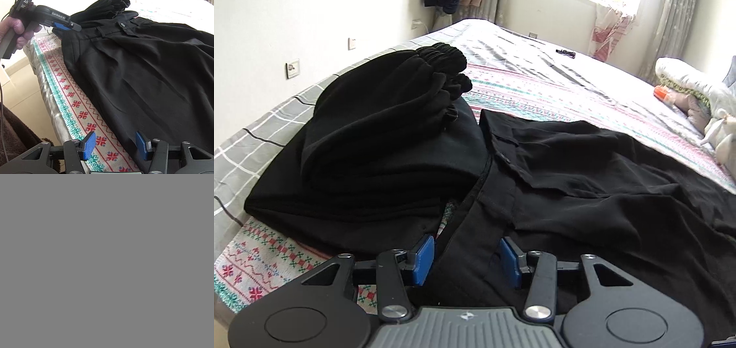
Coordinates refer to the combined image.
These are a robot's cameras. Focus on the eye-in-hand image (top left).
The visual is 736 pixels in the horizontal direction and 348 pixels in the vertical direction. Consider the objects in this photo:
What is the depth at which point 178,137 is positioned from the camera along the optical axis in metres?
0.154

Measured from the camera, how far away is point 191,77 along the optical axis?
0.721 feet

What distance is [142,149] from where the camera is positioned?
0.094 meters

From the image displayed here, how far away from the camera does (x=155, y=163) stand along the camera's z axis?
62mm

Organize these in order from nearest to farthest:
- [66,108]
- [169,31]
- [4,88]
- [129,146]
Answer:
[129,146]
[66,108]
[169,31]
[4,88]

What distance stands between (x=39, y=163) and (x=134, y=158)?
119mm

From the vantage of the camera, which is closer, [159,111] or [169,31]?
[159,111]

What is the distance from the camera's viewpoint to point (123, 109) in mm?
200

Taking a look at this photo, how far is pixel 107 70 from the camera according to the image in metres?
0.264

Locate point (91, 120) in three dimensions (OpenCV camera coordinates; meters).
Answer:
(-0.024, 0.049, 0.202)

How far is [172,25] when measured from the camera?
0.341 metres

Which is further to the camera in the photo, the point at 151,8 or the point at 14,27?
the point at 151,8

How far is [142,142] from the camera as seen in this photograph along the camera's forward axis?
0.098 meters

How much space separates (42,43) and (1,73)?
3.057 ft

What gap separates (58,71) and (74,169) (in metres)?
0.289

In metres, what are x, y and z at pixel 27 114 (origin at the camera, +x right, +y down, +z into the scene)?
(-0.611, 0.188, 0.914)

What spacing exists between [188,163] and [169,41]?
334mm
